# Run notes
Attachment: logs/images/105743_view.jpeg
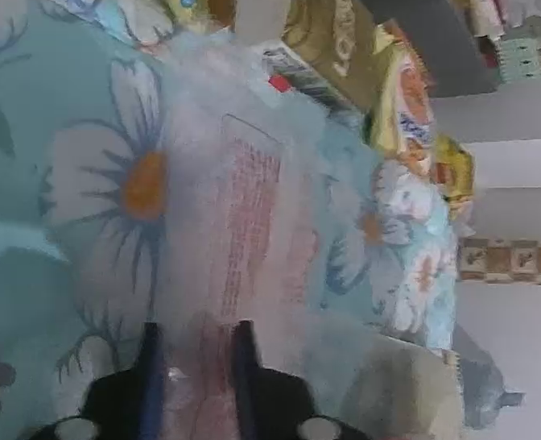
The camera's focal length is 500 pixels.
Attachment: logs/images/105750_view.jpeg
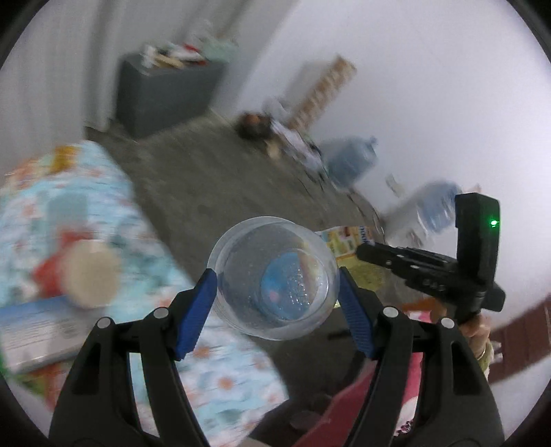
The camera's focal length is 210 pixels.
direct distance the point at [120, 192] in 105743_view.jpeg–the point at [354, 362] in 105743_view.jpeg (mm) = 128
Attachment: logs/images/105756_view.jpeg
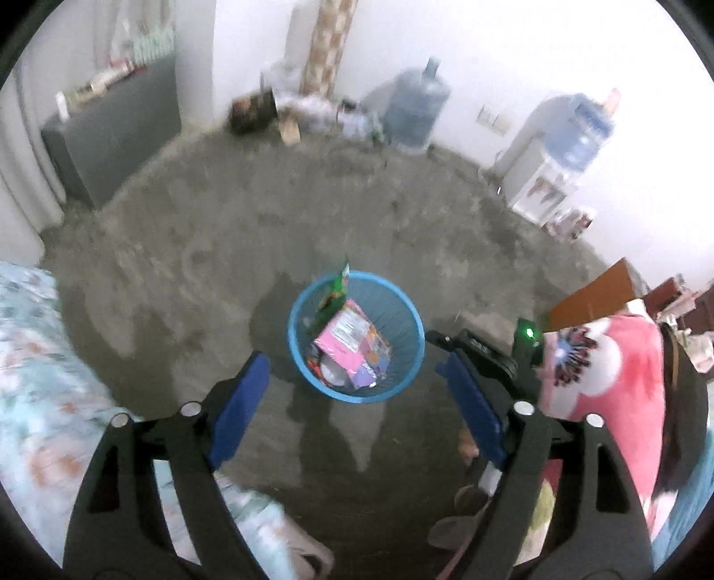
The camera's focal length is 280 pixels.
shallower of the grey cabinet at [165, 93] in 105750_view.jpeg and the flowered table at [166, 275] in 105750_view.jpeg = flowered table
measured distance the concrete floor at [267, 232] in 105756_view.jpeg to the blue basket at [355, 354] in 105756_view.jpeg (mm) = 527
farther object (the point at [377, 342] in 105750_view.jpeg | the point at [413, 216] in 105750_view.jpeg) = point at [413, 216] in 105750_view.jpeg
